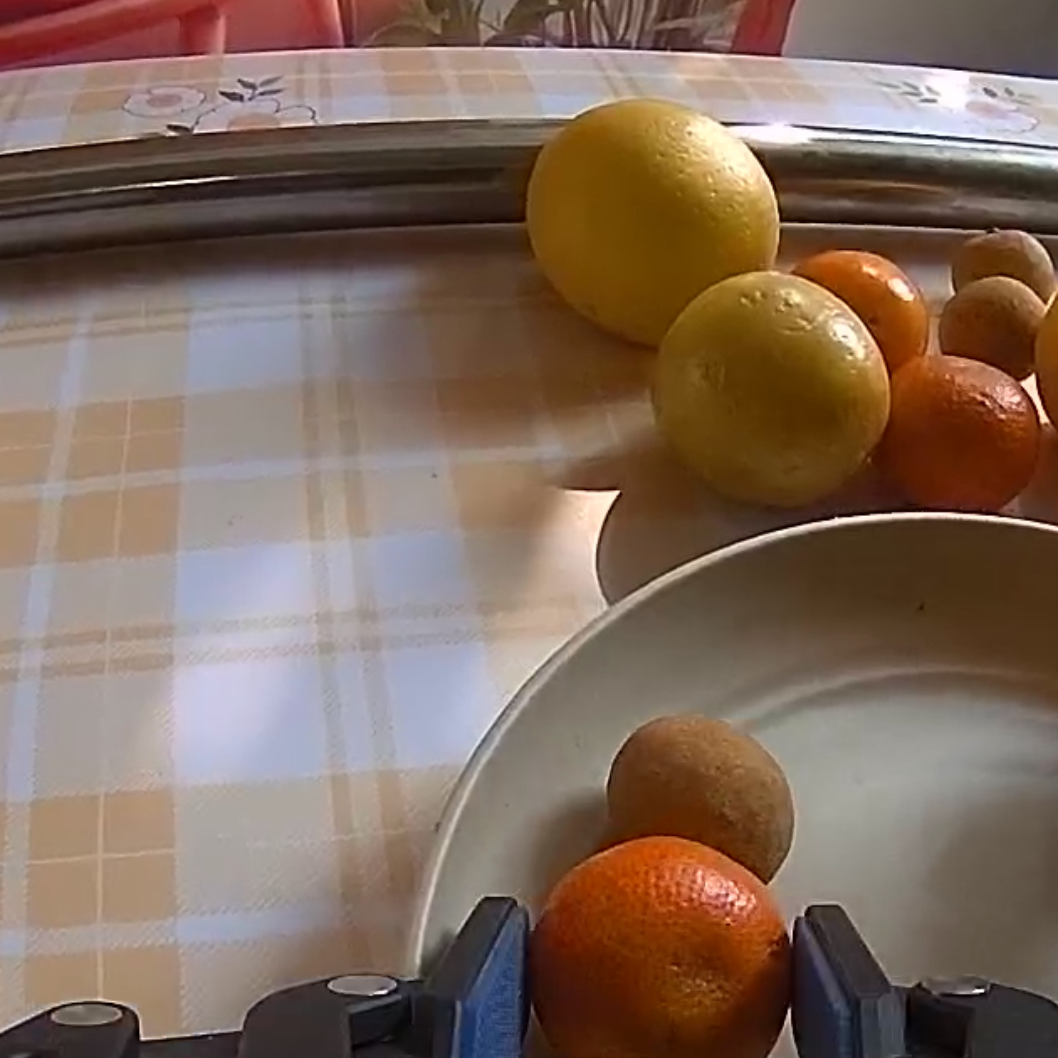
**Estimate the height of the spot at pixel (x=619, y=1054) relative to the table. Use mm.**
35 mm

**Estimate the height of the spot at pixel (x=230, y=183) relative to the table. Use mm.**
20 mm

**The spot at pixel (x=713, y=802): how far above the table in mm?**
32 mm

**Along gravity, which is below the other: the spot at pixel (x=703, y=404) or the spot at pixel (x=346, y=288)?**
the spot at pixel (x=346, y=288)

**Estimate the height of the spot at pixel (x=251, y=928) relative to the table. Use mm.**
0 mm

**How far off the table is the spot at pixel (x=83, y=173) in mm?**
25 mm

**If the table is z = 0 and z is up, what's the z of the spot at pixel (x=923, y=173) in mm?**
23 mm

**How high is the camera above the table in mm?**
171 mm

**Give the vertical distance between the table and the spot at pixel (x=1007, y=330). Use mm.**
17 mm

